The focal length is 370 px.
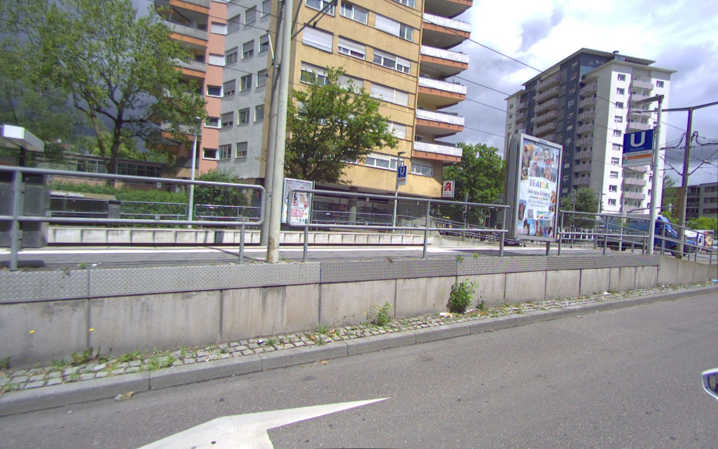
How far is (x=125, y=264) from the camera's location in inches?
149

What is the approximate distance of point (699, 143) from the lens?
23.4 meters

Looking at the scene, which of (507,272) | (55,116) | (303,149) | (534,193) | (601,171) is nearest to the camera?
(507,272)

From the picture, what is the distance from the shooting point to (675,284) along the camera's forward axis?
962cm

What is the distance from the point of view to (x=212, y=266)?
13.3ft

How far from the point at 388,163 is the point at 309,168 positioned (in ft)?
24.1

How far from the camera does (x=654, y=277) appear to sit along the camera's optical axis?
31.8ft

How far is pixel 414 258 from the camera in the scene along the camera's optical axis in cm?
554

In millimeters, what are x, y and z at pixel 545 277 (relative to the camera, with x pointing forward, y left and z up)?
(7180, -3571, -949)

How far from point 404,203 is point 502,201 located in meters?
27.7

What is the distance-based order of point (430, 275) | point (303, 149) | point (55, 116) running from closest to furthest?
1. point (430, 275)
2. point (303, 149)
3. point (55, 116)

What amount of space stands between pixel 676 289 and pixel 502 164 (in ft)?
20.2

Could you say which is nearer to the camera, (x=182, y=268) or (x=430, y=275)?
(x=182, y=268)

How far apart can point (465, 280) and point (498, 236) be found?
1253 millimetres

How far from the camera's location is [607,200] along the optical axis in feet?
252

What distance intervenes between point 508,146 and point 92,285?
651 centimetres

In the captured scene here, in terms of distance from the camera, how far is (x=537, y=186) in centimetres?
715

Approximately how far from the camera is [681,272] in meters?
10.7

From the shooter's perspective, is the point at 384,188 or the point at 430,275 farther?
the point at 384,188

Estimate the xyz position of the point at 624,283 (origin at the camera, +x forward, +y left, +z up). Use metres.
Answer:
(8.76, -6.25, -1.29)

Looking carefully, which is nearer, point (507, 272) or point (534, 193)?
point (507, 272)

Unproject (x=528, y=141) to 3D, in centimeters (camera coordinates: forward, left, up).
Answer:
(690, -313, 153)

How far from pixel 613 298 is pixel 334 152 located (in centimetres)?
2028
